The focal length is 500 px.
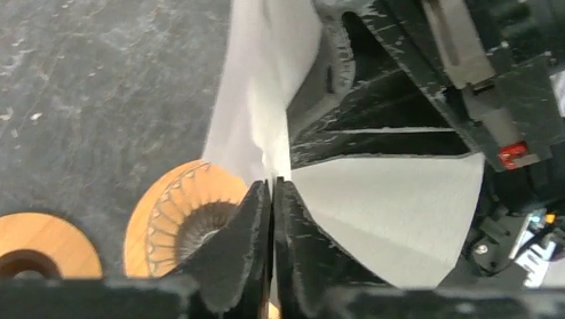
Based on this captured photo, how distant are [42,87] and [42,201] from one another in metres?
0.108

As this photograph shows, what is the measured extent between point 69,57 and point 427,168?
401mm

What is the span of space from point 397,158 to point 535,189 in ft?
1.186

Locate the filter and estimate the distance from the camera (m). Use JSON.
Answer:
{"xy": [391, 198], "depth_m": 0.183}

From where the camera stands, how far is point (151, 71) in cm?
48.8

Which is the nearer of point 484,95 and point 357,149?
point 484,95

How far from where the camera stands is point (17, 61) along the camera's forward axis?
455 millimetres

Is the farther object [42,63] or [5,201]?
[42,63]

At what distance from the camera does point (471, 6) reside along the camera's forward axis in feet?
0.287

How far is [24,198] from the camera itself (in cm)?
42.9

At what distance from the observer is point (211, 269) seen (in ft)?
0.275

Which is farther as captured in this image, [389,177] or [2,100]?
[2,100]

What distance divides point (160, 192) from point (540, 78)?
10.03 inches

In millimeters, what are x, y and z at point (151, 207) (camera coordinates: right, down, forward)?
(-83, 30, 314)

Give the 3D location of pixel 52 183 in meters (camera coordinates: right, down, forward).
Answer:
(-0.205, 0.021, 0.438)

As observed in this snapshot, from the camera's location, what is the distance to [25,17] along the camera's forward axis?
46.6cm

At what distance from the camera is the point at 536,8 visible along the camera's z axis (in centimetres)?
10.4

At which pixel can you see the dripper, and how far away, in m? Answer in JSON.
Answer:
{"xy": [175, 220], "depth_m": 0.316}

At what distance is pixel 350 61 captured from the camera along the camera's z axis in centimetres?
12.0
